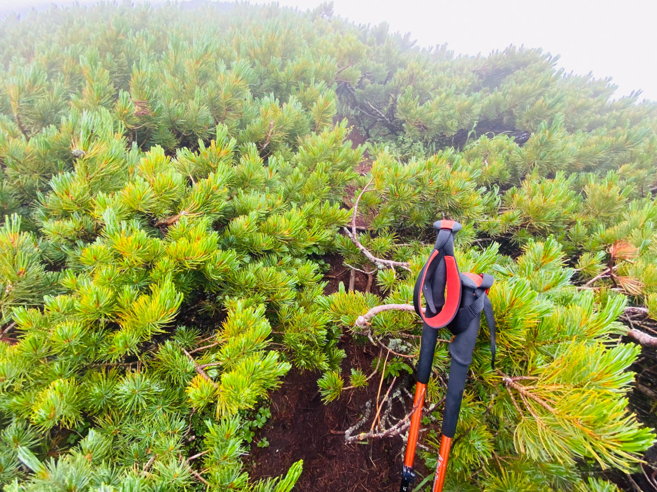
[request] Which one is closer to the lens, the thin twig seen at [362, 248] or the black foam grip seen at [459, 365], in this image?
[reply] black foam grip
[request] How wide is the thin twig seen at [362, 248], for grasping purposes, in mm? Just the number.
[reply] 16
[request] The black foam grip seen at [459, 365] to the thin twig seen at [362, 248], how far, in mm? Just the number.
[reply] 410
